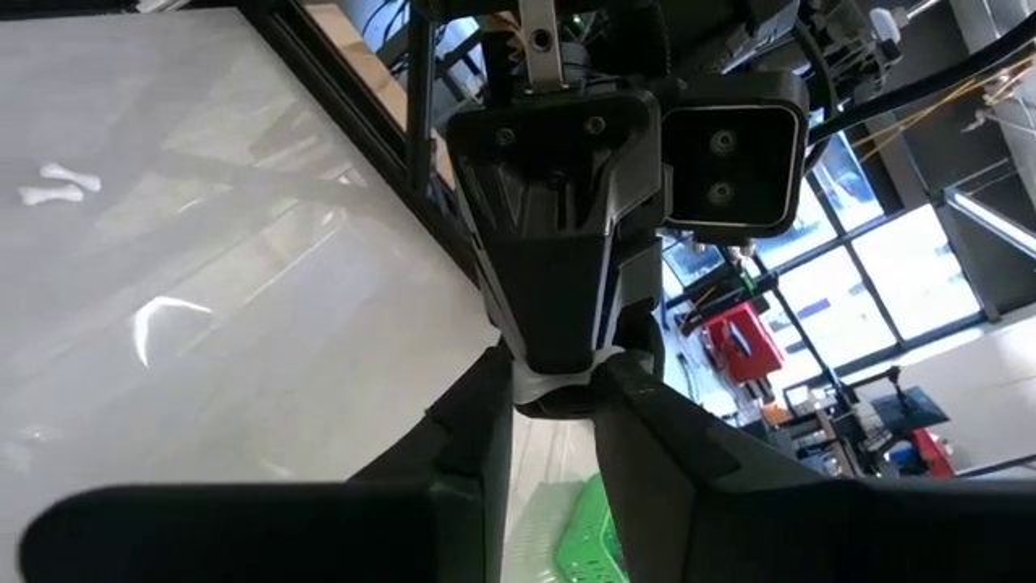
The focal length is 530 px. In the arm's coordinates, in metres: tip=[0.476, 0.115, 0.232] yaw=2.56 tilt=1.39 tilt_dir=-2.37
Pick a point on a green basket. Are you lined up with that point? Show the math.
Green basket: pixel (588, 556)
Spot straight below the gripper: (565, 377)
Gap right in the image ≈ 0.309 m
Gap up in the image ≈ 0.138 m (as if seen from straight overhead; perspective puts the point's pixel below the landing spot)
Image right, in the arm's axes = (cos(yaw), sin(yaw)) = (cos(2.56), sin(2.56)) = (-0.836, 0.549)
Image up, in the arm's axes = (-sin(yaw), cos(yaw)) = (-0.549, -0.836)
Move = gap right · image right + gap up · image up = 0.309 · (-0.836, 0.549) + 0.138 · (-0.549, -0.836) = (-0.334, 0.054) m
New position = tip + move = (0.476, 0.115) + (-0.334, 0.054) = (0.142, 0.169) m
Distance to move = √((-0.334)² + 0.054²) = 0.338 m
Lined up (within 0.02 m)? 0.338 ≥ 0.02, so no
